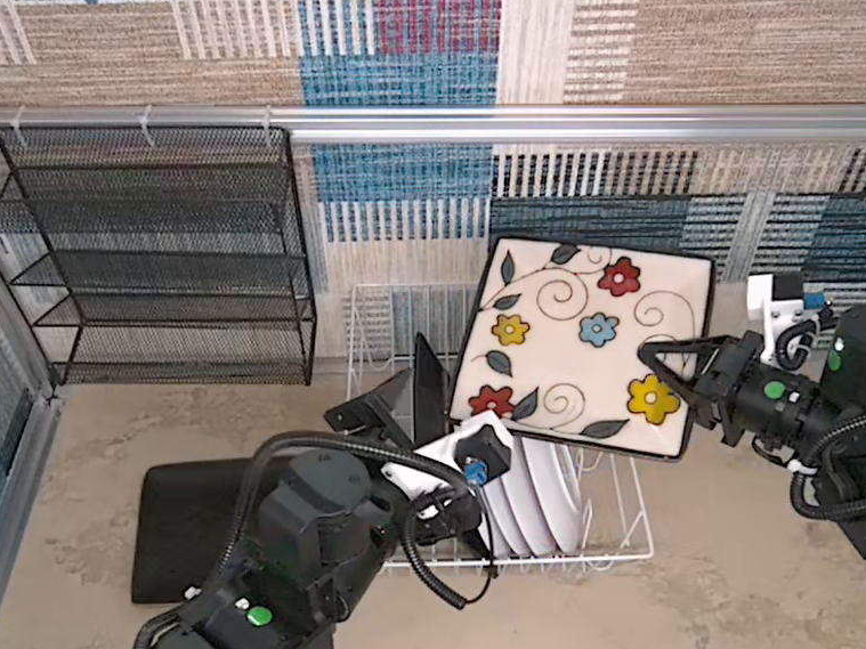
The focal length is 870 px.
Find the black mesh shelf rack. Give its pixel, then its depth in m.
(147, 254), 1.117 m
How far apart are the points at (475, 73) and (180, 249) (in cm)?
43.6
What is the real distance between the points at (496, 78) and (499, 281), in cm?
26.9
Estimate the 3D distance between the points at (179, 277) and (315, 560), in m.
0.720
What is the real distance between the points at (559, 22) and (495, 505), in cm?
50.5
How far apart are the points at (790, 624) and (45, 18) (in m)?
1.021
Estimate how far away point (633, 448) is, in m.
0.724
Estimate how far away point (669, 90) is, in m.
0.960
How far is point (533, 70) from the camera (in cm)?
93.6
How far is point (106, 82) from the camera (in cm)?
93.2
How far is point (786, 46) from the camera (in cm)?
91.9
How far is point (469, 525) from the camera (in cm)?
68.9
